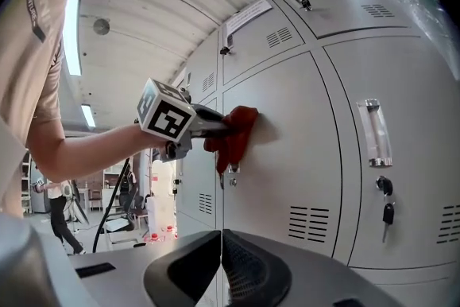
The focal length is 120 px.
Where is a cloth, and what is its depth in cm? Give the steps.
Position in the image: (231, 148)
Edges: (217, 156), (256, 109)
Span in pixels = √((256 − 217)² + (156 − 109)²) = 61 px
True span ≈ 14.6 cm
Distance from the camera = focal length × true span / span in pixels = 120 × 14.6 / 61 = 28.7 cm
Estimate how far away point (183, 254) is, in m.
0.064
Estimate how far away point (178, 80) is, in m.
1.595
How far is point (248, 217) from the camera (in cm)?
26.4
